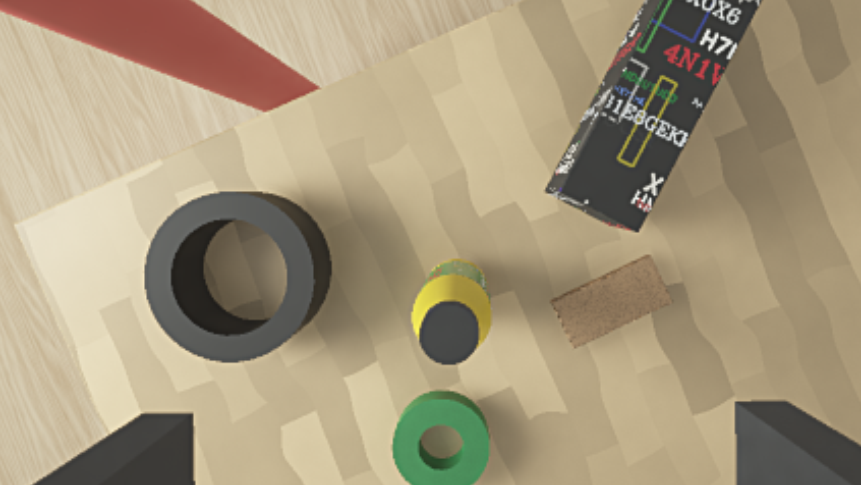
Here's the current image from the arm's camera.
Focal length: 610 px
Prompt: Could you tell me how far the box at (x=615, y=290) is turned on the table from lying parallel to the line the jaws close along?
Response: 25 degrees

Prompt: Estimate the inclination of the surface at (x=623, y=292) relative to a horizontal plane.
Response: 0 degrees

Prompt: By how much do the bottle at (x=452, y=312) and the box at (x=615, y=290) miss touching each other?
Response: 1.8 inches

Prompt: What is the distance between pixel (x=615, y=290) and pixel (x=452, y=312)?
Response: 6.7 inches

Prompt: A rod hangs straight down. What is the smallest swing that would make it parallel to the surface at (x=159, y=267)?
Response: 89 degrees

